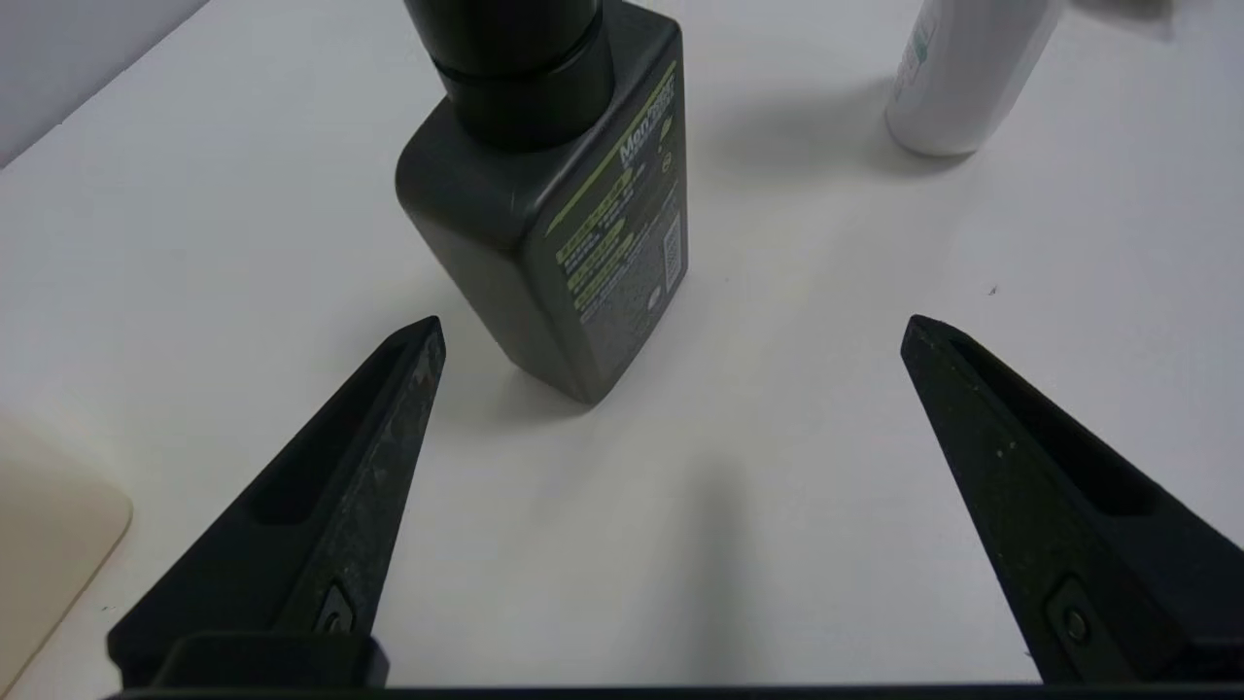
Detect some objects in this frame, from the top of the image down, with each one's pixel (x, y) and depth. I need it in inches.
- white bottle: [965, 63]; 7.5 in
- black plastic bottle: [547, 181]; 4.6 in
- beige plastic object: [59, 521]; 7.5 in

